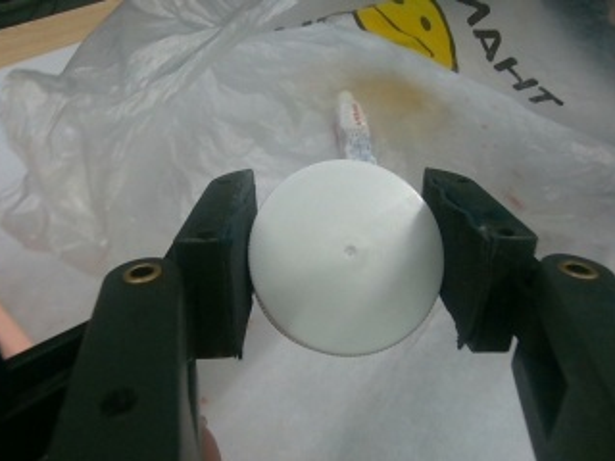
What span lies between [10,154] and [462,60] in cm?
31.6

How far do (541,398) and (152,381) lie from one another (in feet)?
0.204

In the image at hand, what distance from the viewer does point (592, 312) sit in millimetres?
63

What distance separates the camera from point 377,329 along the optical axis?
0.298 ft

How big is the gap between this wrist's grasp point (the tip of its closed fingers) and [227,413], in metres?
0.129

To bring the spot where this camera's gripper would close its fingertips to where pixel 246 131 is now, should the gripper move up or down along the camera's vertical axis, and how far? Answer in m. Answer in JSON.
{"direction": "up", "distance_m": 0.069}

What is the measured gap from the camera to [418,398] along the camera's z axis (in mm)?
203

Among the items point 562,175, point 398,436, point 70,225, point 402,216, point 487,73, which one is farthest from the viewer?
point 562,175

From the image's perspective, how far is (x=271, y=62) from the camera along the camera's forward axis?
0.370 metres

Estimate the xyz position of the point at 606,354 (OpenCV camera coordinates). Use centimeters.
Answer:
(4.1, 1.7, 5.5)

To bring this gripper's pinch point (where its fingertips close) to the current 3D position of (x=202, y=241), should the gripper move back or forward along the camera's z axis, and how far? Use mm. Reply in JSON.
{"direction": "back", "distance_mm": 28}

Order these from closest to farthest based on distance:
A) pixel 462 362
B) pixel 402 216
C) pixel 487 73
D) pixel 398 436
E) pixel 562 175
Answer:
1. pixel 402 216
2. pixel 398 436
3. pixel 462 362
4. pixel 487 73
5. pixel 562 175

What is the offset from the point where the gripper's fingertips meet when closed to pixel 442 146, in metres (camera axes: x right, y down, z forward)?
(0.100, -0.062, 0.219)

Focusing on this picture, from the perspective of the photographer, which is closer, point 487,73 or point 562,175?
point 487,73

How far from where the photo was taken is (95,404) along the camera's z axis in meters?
0.052

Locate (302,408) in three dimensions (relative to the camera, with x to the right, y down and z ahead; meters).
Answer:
(-0.002, 0.084, 0.196)

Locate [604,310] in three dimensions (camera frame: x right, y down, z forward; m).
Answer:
(0.047, 0.012, 0.064)

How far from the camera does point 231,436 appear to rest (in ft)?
0.608

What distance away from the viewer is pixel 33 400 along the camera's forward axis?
65 millimetres

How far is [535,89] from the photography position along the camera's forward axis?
269 millimetres

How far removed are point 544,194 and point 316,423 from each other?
235mm

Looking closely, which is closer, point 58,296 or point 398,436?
point 398,436

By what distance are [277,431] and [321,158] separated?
0.185 m

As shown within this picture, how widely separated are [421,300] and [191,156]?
0.233 m

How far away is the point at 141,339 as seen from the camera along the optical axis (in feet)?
0.204

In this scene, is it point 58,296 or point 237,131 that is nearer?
point 58,296

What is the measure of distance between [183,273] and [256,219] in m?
0.024
